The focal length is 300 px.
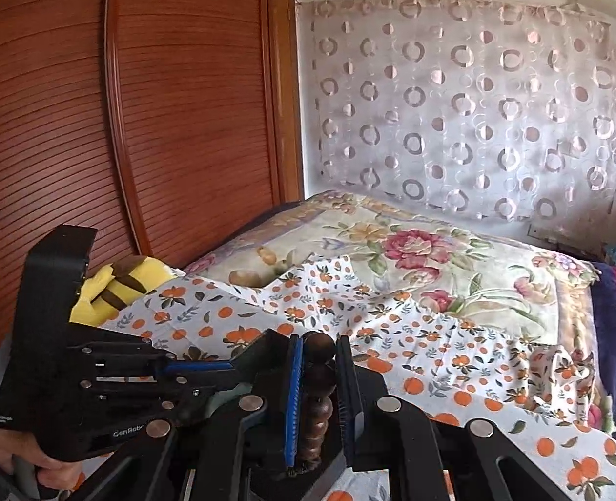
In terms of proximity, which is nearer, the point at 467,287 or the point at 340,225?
the point at 467,287

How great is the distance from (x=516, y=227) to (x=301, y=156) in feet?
5.51

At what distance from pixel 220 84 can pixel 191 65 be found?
0.15 metres

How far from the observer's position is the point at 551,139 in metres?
1.26

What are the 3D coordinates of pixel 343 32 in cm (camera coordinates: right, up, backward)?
(23.4, 155.4, -171.3)

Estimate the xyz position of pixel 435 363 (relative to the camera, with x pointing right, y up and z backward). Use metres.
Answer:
(0.282, -0.247, -0.590)

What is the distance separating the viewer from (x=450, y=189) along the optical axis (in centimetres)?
181.5

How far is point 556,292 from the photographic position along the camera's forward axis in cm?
74.4

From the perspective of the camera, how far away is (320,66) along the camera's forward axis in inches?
75.95

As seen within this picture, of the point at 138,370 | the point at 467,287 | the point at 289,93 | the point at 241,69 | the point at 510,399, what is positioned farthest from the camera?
the point at 289,93

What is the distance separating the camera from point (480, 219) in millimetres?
1767

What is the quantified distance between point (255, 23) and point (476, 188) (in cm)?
158.7

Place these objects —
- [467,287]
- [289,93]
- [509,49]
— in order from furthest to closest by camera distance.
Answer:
[289,93], [509,49], [467,287]

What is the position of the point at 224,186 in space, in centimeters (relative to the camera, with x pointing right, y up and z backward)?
(-33.1, 25.8, -115.1)

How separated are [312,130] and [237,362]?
7.272ft

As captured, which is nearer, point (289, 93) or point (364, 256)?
point (364, 256)

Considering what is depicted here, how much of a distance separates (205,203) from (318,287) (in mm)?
567

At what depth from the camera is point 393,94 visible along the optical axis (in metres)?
1.75

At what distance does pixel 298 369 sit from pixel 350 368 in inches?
0.70

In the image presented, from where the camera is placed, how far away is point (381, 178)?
207.4 centimetres

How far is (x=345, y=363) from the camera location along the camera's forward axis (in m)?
0.10

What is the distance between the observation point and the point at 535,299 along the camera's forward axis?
73.5 centimetres

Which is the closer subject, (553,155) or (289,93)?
(553,155)
